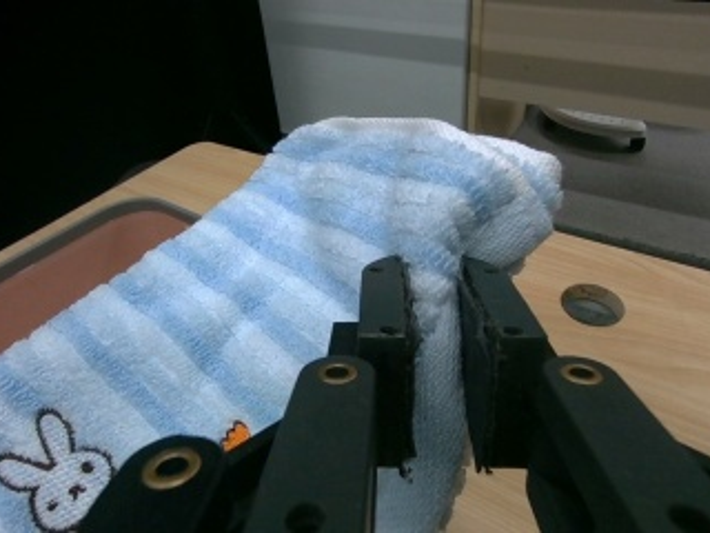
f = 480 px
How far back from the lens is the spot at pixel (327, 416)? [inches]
about 2.4 inches
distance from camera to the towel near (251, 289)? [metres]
about 0.129 metres
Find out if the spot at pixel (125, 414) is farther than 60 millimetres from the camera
yes
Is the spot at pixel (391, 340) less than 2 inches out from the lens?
no
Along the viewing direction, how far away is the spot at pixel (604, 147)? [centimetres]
about 167.2 centimetres
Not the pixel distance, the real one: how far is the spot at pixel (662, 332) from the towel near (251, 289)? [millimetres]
about 339 millimetres
